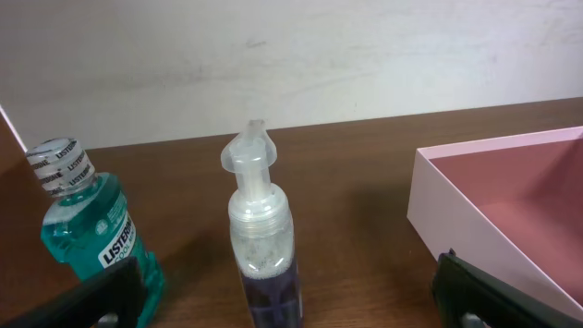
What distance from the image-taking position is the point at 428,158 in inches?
12.32

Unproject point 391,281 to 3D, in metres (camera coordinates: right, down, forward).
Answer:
(0.096, 0.113, 0.286)

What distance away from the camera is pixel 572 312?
0.160 m

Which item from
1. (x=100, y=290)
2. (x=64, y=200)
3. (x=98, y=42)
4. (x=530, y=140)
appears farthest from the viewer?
(x=98, y=42)

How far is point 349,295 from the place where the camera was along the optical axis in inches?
10.94

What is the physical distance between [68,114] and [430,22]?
0.727 metres

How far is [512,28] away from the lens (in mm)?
554

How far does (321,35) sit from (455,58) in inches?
10.54

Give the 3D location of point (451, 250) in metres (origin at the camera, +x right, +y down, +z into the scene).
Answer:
(0.144, 0.078, 0.267)

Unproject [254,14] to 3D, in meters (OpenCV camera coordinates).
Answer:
(-0.065, -0.265, 0.530)

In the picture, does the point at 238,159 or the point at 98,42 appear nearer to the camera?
the point at 238,159

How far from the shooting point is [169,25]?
53.4 centimetres

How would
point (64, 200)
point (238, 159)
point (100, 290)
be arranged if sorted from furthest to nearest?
point (64, 200) → point (238, 159) → point (100, 290)

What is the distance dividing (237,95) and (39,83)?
38.2 centimetres

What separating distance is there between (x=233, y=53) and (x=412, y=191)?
0.409m

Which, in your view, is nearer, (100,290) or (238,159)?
(100,290)

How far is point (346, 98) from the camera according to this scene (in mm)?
612

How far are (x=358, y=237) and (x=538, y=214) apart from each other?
20.9 centimetres

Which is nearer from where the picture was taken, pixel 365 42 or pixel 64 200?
pixel 64 200

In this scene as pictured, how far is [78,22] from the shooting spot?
52.6 cm

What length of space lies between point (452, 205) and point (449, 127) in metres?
0.358

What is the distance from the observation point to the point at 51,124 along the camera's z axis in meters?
0.617

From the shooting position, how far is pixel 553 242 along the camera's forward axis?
0.305 metres
